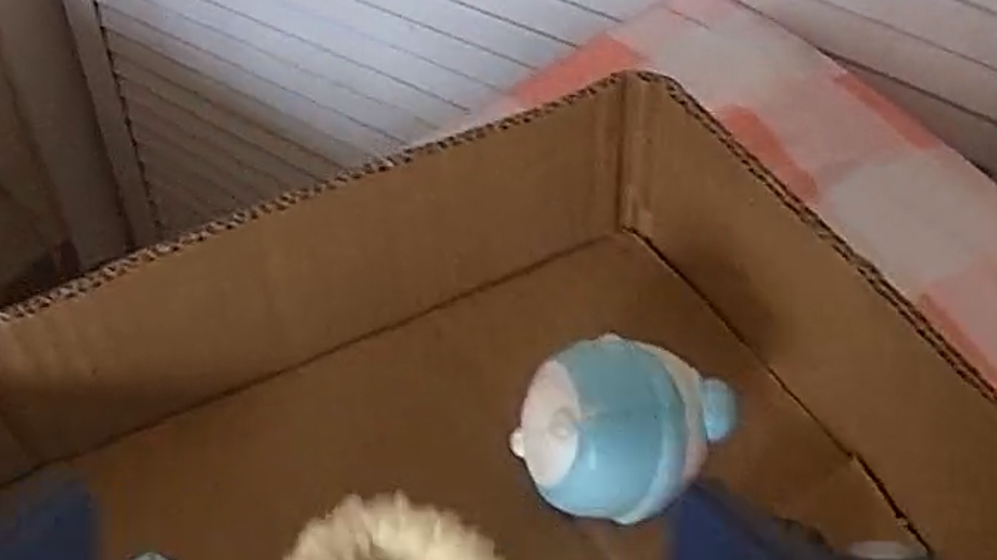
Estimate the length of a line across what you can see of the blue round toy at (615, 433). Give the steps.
True span ≈ 4.6 cm
Opposite edges: (571, 513), (662, 350)
Span in the image = sqrt((662 - 571)^2 + (513 - 350)^2) = 187 px
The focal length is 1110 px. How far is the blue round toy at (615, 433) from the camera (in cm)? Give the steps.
Distance = focal length * true span / span in the image = 1110 * 4.6 / 187 = 27.3 cm
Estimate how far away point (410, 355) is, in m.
0.339
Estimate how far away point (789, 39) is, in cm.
45.7
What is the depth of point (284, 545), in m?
0.296
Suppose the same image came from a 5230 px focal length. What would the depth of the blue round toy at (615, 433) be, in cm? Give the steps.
Distance = focal length * true span / span in the image = 5230 * 4.6 / 187 = 128.7 cm
